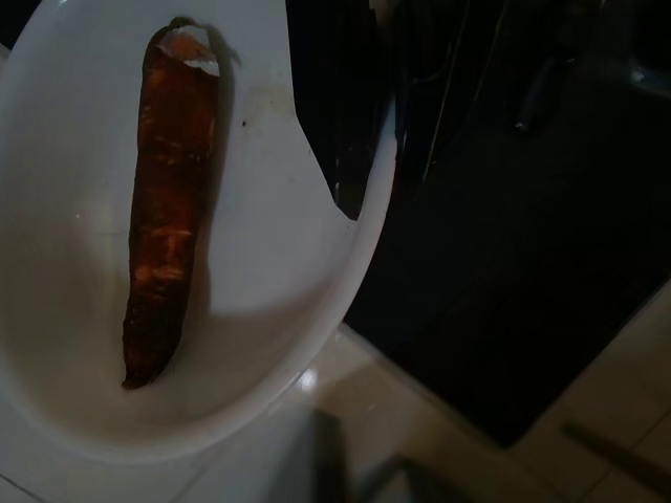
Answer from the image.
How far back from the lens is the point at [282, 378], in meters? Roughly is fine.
0.09m

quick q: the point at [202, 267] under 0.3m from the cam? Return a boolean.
True

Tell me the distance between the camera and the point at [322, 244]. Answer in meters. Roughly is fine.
0.12m

